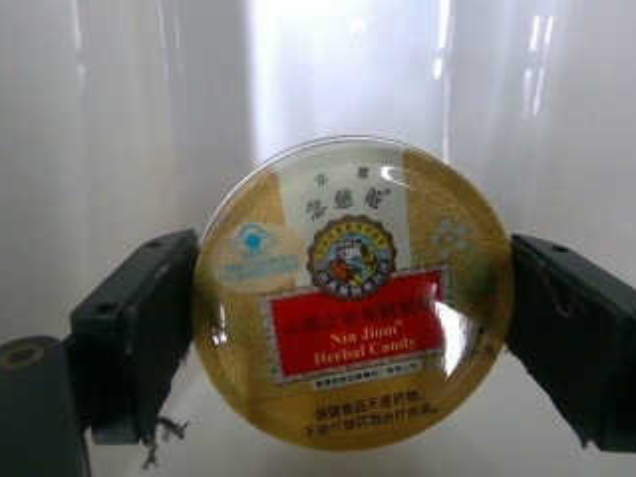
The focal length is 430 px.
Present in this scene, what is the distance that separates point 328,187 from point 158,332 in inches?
1.59

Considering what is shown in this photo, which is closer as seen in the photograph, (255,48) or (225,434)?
(255,48)

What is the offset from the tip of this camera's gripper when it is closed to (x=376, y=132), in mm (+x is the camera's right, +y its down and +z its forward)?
(19, -51, 69)

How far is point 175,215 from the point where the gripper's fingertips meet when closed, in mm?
100

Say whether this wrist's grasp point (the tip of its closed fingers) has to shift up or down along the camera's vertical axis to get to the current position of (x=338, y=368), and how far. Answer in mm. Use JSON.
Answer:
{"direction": "down", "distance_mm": 21}

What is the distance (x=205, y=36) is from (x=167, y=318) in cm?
12.5

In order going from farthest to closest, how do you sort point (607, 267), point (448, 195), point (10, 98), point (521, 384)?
point (521, 384), point (607, 267), point (10, 98), point (448, 195)

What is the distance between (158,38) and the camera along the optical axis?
16.1cm

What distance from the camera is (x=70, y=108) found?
0.546 ft

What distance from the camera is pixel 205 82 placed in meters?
0.17

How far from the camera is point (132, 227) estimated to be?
0.607 ft

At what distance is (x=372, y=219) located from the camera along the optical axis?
83 mm

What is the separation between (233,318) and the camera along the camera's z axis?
0.281ft

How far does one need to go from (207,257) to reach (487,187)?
0.15 meters

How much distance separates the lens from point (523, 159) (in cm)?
19.3

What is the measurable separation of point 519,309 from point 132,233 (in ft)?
0.51

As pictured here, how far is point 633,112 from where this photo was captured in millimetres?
190

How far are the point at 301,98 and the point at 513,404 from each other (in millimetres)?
199

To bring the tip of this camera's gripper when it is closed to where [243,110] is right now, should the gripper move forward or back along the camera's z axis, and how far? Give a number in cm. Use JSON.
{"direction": "forward", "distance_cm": 6.1}

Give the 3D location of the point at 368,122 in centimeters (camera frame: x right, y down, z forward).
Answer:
(2.1, -4.8, 18.0)

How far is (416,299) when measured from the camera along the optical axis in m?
0.09

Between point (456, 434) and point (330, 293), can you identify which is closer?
point (330, 293)

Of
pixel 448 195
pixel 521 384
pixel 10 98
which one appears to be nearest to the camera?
pixel 448 195

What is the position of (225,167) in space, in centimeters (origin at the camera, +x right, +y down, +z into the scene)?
(-3.9, -3.0, 18.0)

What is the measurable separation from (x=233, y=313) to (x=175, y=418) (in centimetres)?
16.6

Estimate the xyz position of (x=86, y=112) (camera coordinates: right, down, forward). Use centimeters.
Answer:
(-9.2, -5.0, 16.8)

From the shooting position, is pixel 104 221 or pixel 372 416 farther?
pixel 104 221
